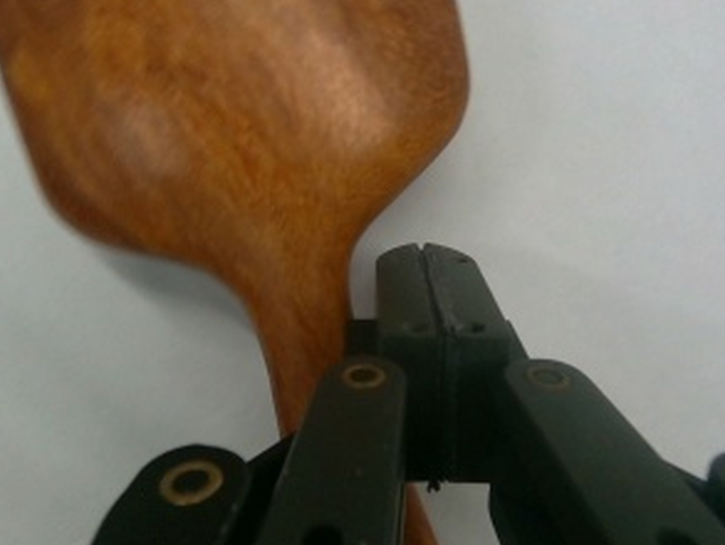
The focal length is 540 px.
Question: What's the as-the-crow-flies distance from point <120, 271> to point <233, 323> in mm? Format: JSON
Answer: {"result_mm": 30}

Question: Depth of point <233, 323> from the viewer in mm? Format: JSON
Answer: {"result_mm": 123}

Question: What's the depth of point <419, 382> in this frame in mm? Format: JSON
Answer: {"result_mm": 75}

Question: Next, the distance between point <419, 382> and point <397, 164>. I need it in mm. Format: JSON
Answer: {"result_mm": 35}

Question: At what distance from the camera does point <40, 397> appear in mm? Format: JSON
Answer: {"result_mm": 124}

Question: Quick one: how much further out is point <513, 159> than point <397, 164> in mm? Format: JSON
Answer: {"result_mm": 36}

